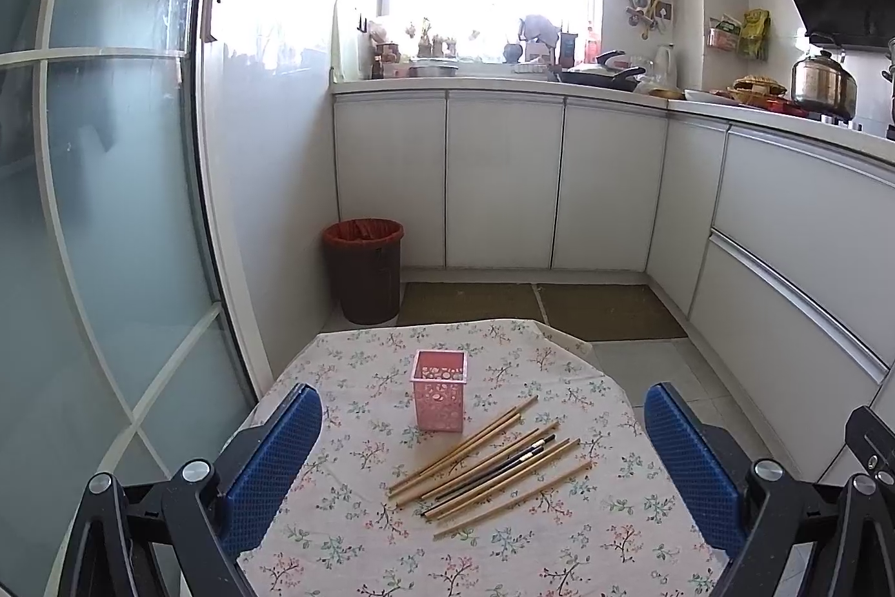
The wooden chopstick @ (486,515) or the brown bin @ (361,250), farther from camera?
brown bin
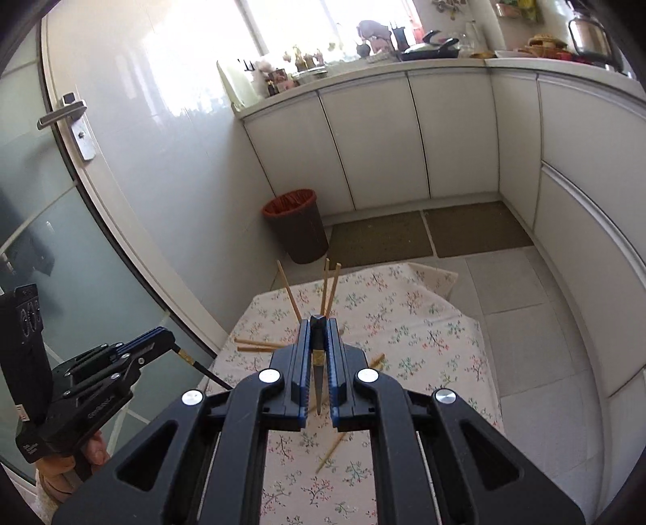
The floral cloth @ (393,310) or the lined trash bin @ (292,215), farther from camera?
lined trash bin
